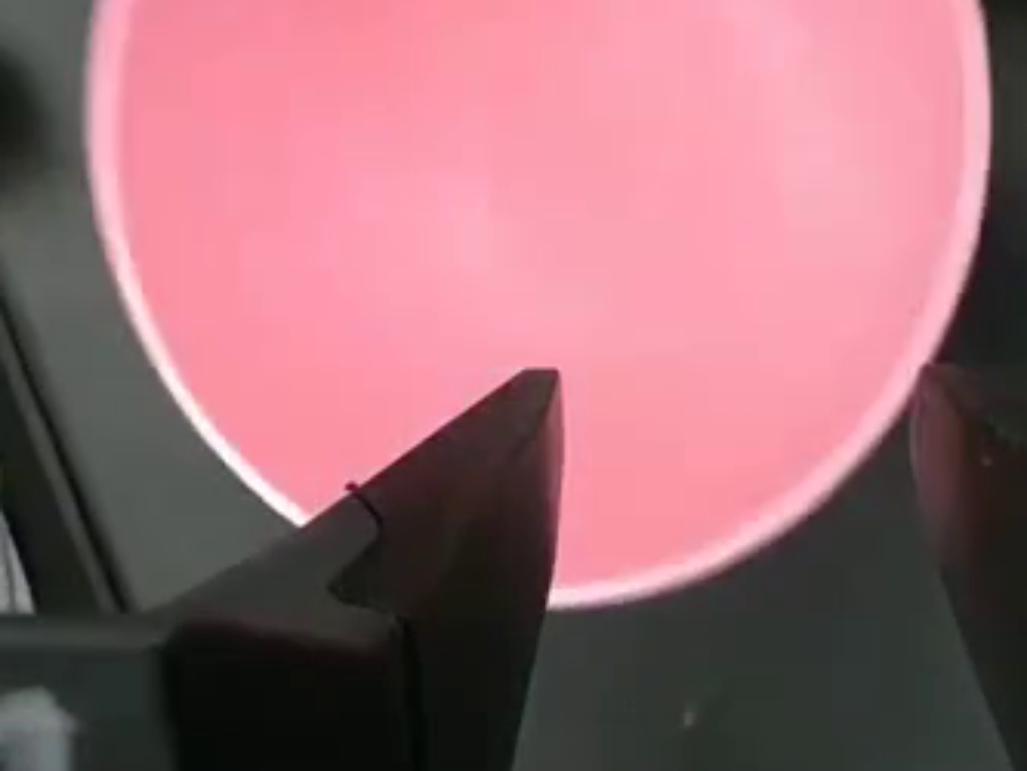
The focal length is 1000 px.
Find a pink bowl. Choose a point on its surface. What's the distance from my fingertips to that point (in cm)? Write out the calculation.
Where the fingertips would meet: pixel (736, 409), depth ≈ 10.9 cm
Pink bowl: pixel (535, 75), depth ≈ 21.8 cm
Ahead = object depth − fingertip depth = 21.8 − 10.9 = 10.9 cm
Right of the fingertips ≈ -3.3 cm
Down from the fingertips ≈ -5.4 cm
Total distance = √(ahead² + right² + down²) = √(10.9² + (-3.3)² + (-5.4)²) = 12.6 cm
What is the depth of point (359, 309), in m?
0.20
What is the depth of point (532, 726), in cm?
24.4
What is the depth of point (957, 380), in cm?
10.0
